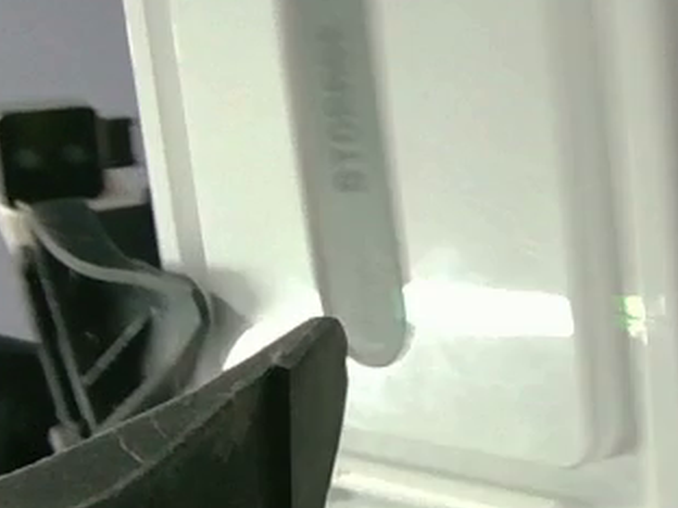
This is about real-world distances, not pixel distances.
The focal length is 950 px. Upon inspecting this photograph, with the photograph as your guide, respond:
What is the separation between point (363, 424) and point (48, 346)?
0.513ft

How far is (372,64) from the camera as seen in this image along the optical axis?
0.251 m

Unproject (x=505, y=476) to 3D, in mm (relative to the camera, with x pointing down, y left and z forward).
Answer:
(57, -43, 241)

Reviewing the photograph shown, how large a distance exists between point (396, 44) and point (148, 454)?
0.159 metres

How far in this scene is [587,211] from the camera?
19.9 cm

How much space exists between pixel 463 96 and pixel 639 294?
65 millimetres

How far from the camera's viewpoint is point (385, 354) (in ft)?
0.879

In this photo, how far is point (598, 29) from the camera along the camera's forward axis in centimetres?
18.5

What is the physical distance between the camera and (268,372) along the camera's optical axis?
0.391 feet

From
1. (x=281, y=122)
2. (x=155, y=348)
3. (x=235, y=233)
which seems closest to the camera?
(x=281, y=122)

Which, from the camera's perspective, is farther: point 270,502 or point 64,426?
point 64,426

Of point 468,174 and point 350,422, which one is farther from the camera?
point 350,422

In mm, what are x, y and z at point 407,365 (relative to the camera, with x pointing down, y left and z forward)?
(31, -19, 262)

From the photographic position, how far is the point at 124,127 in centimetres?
43.8

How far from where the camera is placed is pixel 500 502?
0.239 metres

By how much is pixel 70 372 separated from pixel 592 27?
0.822 ft

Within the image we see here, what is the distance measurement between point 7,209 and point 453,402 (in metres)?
0.238

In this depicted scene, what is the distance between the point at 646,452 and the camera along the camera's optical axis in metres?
0.197

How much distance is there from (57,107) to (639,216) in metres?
0.302

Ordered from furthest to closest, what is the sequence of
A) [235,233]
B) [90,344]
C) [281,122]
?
[90,344], [235,233], [281,122]

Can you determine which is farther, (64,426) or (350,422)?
(64,426)

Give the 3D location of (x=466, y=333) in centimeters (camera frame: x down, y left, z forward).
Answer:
(2.0, -3.3, 24.1)

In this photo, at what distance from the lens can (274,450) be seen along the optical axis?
0.118 metres
